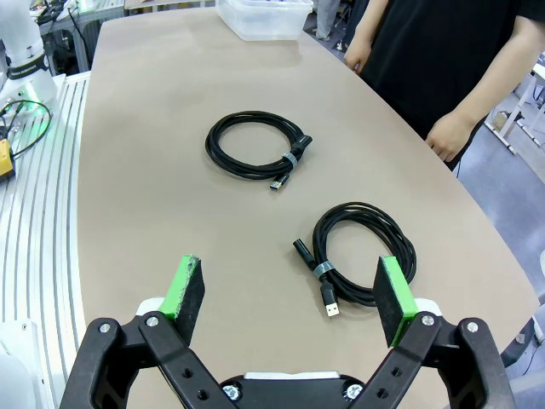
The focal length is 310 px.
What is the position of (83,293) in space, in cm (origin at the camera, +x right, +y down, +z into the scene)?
(-20.7, 8.9, 28.2)

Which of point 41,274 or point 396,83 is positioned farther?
point 396,83

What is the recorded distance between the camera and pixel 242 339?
0.285m

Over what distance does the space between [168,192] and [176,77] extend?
31.0cm

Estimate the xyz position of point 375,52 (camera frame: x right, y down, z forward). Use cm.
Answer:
(27.5, -43.4, 73.1)

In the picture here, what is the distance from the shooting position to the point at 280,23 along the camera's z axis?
2.232ft

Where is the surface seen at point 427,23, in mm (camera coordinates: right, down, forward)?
(346, -426, 543)

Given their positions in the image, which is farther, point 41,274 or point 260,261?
point 41,274

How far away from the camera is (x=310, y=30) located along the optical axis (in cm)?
336.3

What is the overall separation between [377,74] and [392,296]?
2.519ft

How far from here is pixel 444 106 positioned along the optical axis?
2.025ft

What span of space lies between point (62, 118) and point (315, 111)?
26.29 inches

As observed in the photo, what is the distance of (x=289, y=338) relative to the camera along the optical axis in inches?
11.50

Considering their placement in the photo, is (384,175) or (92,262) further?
(384,175)

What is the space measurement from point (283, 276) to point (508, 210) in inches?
89.46

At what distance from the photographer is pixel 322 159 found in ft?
1.508

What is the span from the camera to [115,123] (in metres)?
0.454

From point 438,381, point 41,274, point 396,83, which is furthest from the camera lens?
point 396,83

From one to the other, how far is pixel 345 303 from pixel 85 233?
318 mm

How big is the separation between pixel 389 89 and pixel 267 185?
0.496 m

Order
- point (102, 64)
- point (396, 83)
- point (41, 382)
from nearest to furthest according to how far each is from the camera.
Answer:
point (41, 382) < point (102, 64) < point (396, 83)

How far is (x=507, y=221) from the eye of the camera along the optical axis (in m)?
1.733

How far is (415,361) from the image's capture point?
0.244 feet
